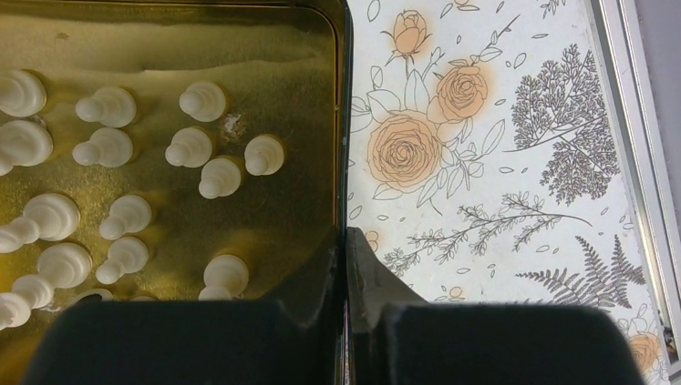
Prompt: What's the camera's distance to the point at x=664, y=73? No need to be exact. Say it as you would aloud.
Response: Twenty-two centimetres.

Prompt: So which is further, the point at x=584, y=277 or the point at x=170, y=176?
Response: The point at x=584, y=277.

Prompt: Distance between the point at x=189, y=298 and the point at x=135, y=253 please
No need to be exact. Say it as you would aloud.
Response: Three centimetres.

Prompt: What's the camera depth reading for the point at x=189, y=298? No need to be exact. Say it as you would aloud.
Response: Seventeen centimetres.

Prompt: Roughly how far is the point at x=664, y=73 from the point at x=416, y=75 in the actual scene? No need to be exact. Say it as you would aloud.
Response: Fifteen centimetres.

